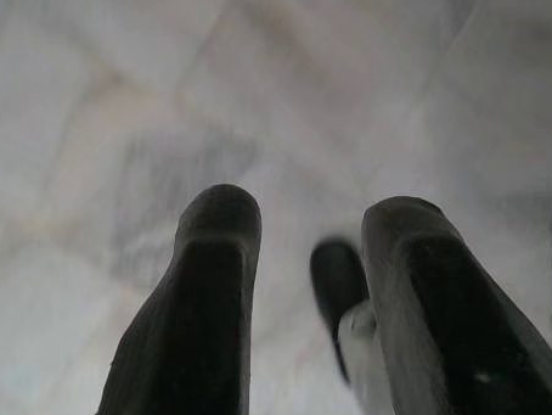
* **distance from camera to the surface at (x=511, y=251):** 613 mm.
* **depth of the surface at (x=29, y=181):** 653 mm.
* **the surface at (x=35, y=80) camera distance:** 646 mm.
